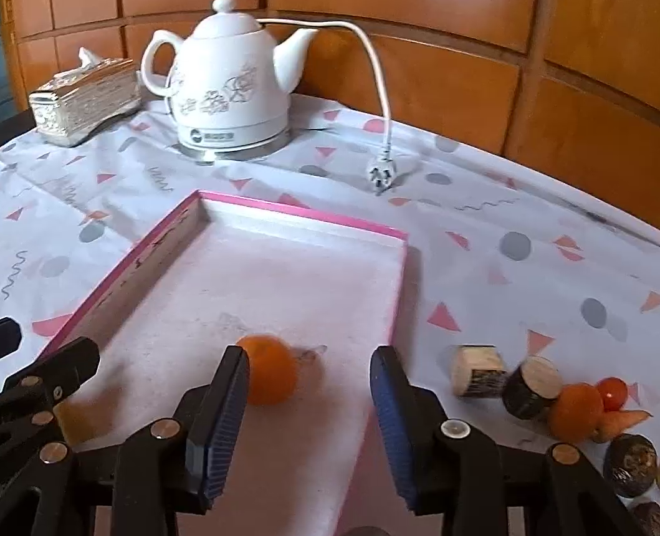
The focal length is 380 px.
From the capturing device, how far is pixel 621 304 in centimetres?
28.6

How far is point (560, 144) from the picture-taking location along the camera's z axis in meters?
0.388

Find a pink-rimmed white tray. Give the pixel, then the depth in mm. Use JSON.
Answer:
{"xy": [298, 222], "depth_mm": 309}

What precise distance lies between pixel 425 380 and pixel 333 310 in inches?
3.08

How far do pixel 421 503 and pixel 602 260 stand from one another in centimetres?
38.2

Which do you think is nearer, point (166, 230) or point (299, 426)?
point (299, 426)

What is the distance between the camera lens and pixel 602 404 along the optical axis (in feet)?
0.613

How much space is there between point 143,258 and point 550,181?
0.439 m

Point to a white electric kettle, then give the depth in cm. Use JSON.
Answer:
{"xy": [229, 83], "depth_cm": 36.5}

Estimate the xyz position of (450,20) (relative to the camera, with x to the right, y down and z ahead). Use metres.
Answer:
(0.146, -0.286, 0.365)

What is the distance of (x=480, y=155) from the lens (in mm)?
415

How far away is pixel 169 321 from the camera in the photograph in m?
0.241

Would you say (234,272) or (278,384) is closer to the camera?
(278,384)

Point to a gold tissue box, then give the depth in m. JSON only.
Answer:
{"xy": [84, 102], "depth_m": 0.453}

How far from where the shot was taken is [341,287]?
279mm

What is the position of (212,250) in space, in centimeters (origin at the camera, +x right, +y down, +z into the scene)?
(-9.4, -1.4, 29.8)

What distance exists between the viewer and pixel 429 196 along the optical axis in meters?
0.388

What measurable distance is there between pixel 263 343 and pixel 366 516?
0.106 m

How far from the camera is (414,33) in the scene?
399mm

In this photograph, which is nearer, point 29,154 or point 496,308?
point 496,308
